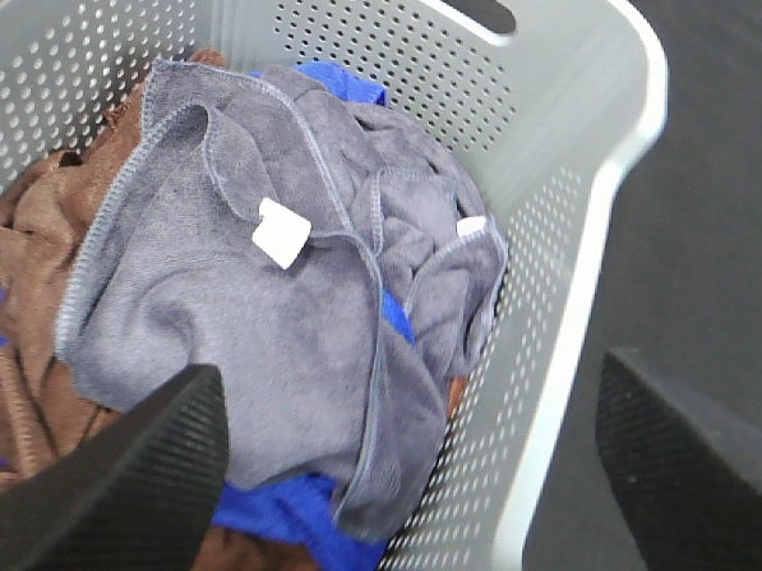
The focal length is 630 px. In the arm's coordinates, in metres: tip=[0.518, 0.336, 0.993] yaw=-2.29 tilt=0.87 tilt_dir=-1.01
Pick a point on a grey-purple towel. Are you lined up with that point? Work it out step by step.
Grey-purple towel: pixel (255, 304)
Where the gripper would land if lowered straight down: (266, 481)
Offset right in the picture ≈ -0.011 m
Offset up in the picture ≈ 0.081 m
Picture right, in the arm's axes = (cos(yaw), sin(yaw)) = (cos(-2.29), sin(-2.29)) = (-0.659, -0.752)
Picture up, in the arm's axes = (-sin(yaw), cos(yaw)) = (0.752, -0.659)
Move = offset right × picture right + offset up × picture up = -0.011 × (-0.659, -0.752) + 0.081 × (0.752, -0.659) = (0.068, -0.045) m
Goal = tip + move = (0.518, 0.336) + (0.068, -0.045) = (0.586, 0.291) m
Distance to move = √(0.068² + (-0.045)²) = 0.082 m
Lined up (within 0.02 m)? 0.082 ≥ 0.02, so no
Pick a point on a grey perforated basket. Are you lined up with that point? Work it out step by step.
Grey perforated basket: pixel (599, 123)
Where the gripper would land if lowered straight down: (266, 481)
Offset right in the picture ≈ 0.155 m
Offset up in the picture ≈ 0.183 m
Picture right, in the arm's axes = (cos(yaw), sin(yaw)) = (cos(-2.29), sin(-2.29)) = (-0.659, -0.752)
Picture up, in the arm's axes = (-sin(yaw), cos(yaw)) = (0.752, -0.659)
Move = offset right × picture right + offset up × picture up = 0.155 × (-0.659, -0.752) + 0.183 × (0.752, -0.659) = (0.035, -0.237) m
Goal = tip + move = (0.518, 0.336) + (0.035, -0.237) = (0.553, 0.099) m
Distance to move = √(0.035² + (-0.237)²) = 0.240 m
Lined up (within 0.02 m)? 0.240 ≥ 0.02, so no
